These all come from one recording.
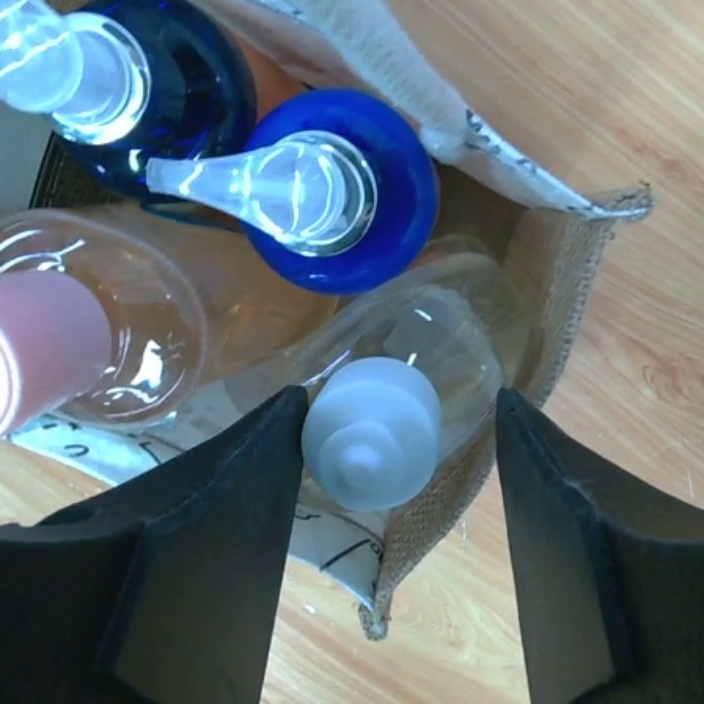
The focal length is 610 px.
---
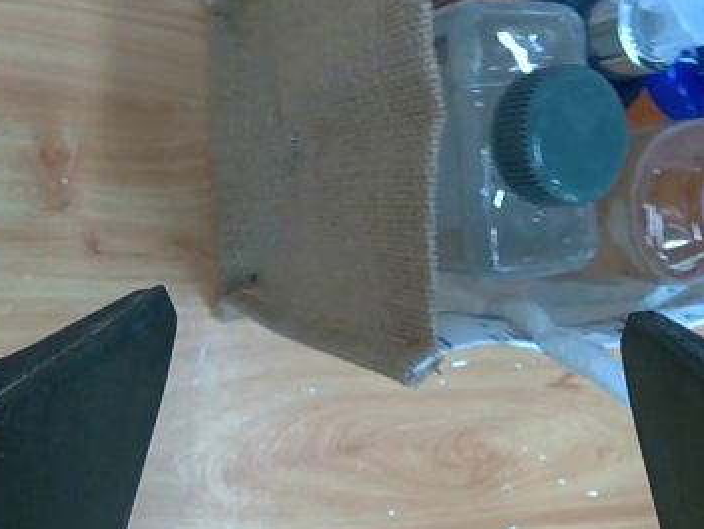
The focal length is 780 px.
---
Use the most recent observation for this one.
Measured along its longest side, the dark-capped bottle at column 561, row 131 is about 2.9 in.
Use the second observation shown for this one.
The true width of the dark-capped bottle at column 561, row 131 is 1.9 in.
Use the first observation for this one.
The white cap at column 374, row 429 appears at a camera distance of 4.9 in.
